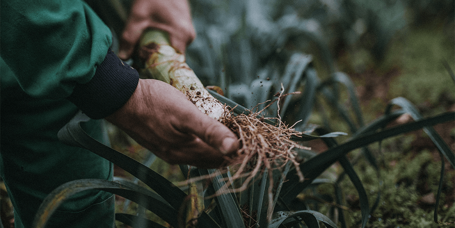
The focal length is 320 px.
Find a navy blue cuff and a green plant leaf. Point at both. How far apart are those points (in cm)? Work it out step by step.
Navy blue cuff: pixel (106, 88), depth ≈ 38.9 cm
Green plant leaf: pixel (120, 160), depth ≈ 42.5 cm
Difference in the image plane ≈ 9.4 cm
Depth difference = 42.5 − 38.9 = 3.6 cm
Straight-line distance = √(difference in the image plane² + depth difference²) = √(9.4² + 3.6²) = 10.1 cm
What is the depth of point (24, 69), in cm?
38.1
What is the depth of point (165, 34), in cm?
57.2
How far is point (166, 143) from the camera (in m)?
0.394
